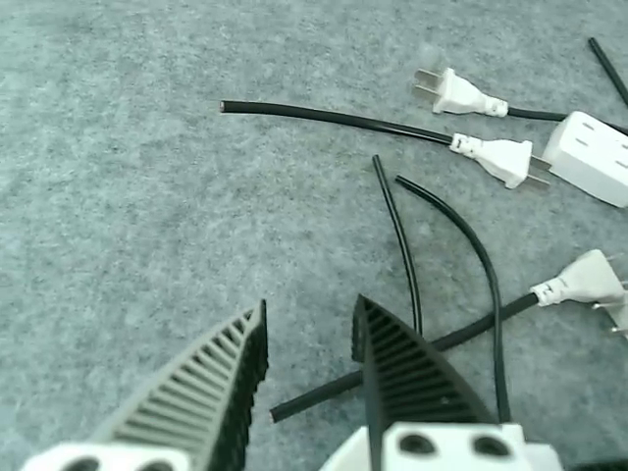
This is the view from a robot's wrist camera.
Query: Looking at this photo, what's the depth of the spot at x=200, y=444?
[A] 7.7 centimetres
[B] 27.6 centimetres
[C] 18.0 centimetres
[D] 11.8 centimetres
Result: A
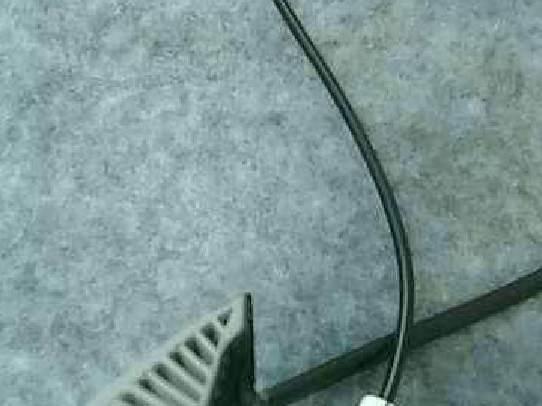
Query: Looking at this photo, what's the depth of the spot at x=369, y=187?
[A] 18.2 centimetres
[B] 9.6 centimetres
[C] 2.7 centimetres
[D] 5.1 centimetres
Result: A
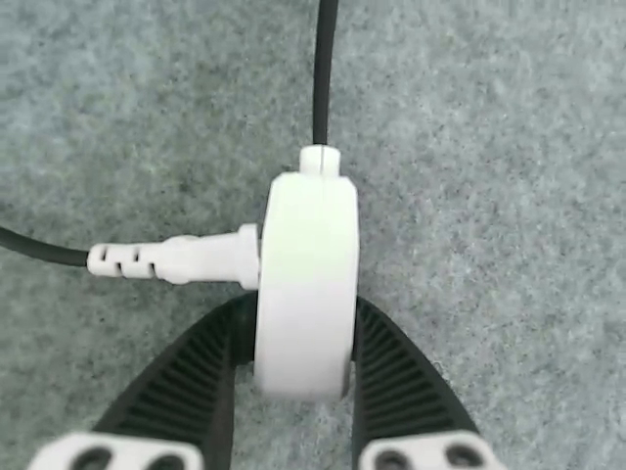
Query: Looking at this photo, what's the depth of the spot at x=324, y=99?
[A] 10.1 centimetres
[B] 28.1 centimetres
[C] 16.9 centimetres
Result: A
